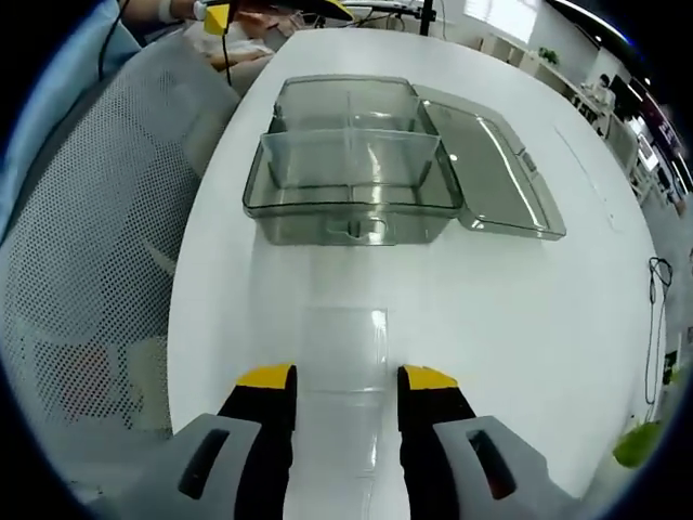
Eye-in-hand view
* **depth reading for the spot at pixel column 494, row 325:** 128 mm
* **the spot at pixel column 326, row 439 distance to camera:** 104 mm
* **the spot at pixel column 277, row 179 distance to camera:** 155 mm
